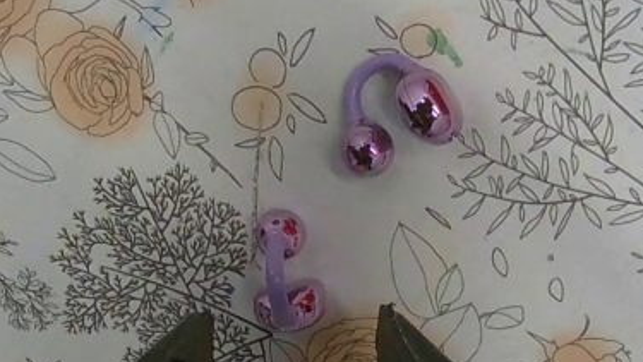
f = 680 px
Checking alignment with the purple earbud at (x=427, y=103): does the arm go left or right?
right
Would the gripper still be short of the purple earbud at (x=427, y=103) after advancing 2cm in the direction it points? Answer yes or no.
yes
